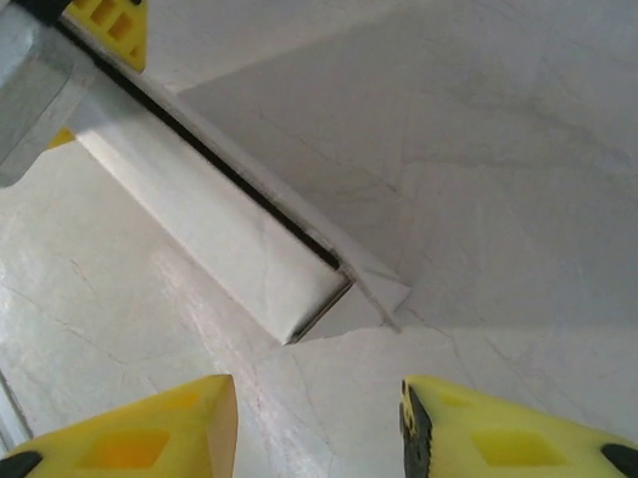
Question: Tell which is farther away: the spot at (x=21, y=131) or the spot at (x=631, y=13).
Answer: The spot at (x=631, y=13)

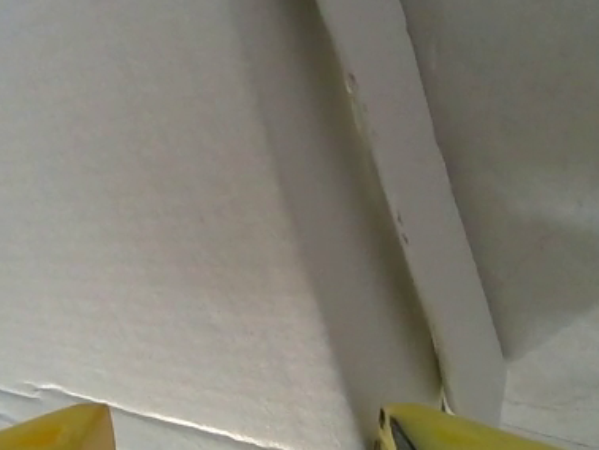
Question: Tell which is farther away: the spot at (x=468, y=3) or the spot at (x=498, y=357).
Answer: The spot at (x=498, y=357)

